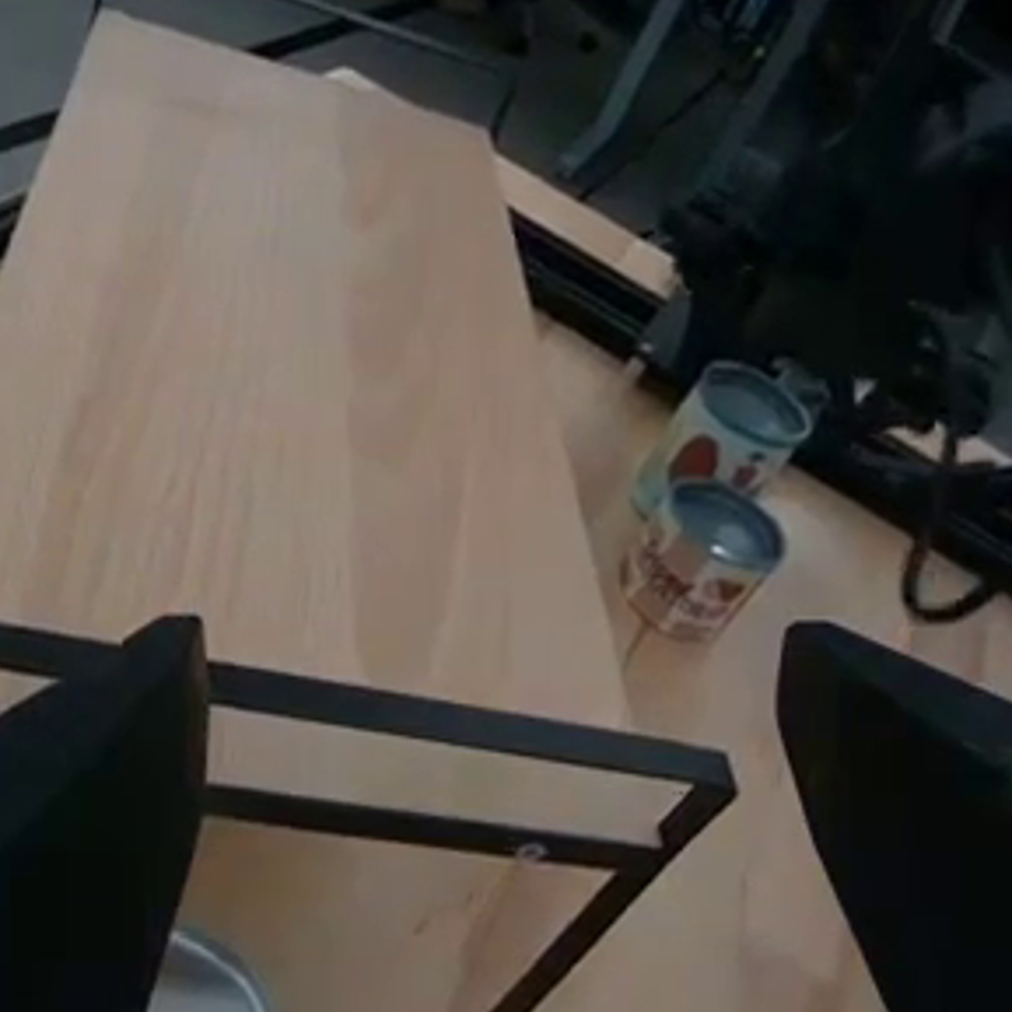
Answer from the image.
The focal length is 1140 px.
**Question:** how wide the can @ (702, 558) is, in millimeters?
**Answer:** 81 millimeters

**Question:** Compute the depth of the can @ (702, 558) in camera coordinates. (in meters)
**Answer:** 0.544 meters

